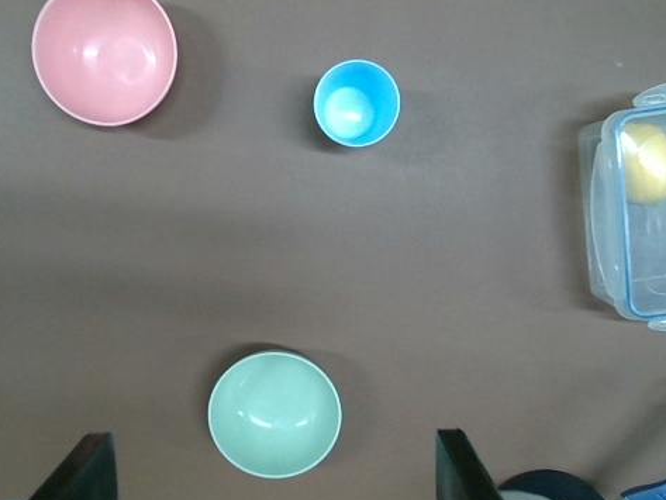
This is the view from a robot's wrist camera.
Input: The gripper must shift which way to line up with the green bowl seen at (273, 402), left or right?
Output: Left
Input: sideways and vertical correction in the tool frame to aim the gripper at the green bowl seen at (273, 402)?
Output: Left: 2.8 centimeters / down: 16.8 centimeters
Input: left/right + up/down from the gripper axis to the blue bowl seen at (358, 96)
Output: Right: 6.0 centimeters / up: 15.8 centimeters
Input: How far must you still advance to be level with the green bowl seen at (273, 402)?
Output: 41.6 centimeters
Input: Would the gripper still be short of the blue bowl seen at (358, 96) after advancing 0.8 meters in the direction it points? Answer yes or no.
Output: No
